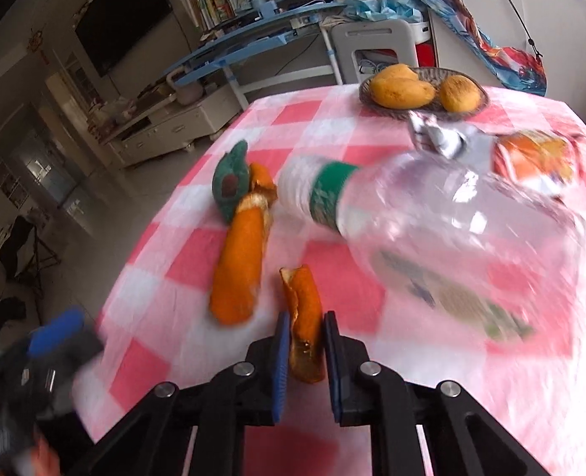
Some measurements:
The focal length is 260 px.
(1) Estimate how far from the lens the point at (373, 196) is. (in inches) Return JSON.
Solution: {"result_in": 3.8}
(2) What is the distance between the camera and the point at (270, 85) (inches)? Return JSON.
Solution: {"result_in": 51.3}
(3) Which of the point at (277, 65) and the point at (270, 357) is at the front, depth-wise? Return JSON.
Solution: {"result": "point at (270, 357)"}
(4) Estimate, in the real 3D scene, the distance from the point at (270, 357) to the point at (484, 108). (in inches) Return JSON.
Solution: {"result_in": 10.7}
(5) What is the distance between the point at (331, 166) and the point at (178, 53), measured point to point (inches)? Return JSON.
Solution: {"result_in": 74.0}
